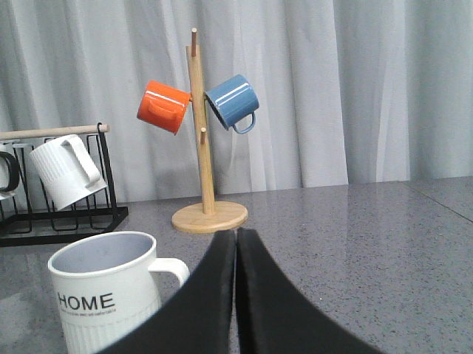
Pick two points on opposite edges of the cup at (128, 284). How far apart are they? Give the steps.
Actual span ~ 9.7 cm
Edges: (57, 303), (187, 270)
Span in pixels = sqrt((187 - 57)**2 + (303 - 270)**2) = 134 px
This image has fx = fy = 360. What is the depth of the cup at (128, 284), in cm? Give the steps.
Distance = focal length * actual span / span in pixels = 360 * 9.7 / 134 = 26.1 cm
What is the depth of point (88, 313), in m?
0.262
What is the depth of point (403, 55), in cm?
73.9
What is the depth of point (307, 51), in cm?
74.7
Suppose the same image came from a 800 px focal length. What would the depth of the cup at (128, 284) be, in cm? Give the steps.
Distance = focal length * actual span / span in pixels = 800 * 9.7 / 134 = 57.9 cm
